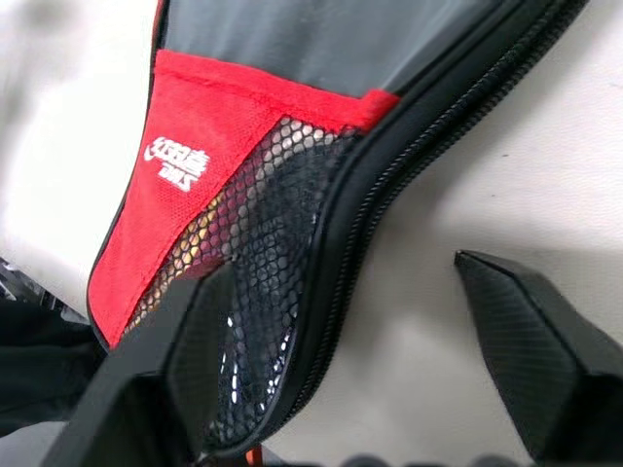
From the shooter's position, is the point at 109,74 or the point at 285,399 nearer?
the point at 285,399

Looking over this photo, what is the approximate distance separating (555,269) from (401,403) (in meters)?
0.058

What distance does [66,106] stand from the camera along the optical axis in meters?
0.247

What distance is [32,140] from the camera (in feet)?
0.869

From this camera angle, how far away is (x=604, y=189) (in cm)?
9.4

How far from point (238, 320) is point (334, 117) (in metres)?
0.065

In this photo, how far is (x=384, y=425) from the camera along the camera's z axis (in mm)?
118

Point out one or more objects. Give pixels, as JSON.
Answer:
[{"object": "mesh pocket", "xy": [277, 264]}]

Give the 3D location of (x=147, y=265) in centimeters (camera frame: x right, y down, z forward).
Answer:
(-6.5, 1.3, 15.6)

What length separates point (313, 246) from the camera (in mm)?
109

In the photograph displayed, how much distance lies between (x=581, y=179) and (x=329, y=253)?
68 millimetres

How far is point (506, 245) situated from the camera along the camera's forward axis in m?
0.103

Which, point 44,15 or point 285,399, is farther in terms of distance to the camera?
point 44,15

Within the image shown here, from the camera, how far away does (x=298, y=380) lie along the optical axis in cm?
11.0

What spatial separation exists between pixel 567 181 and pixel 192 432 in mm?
105

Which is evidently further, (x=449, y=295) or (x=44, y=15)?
(x=44, y=15)

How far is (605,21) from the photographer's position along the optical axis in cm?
9.3

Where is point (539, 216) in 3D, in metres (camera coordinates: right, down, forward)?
(0.061, -0.004, 0.100)
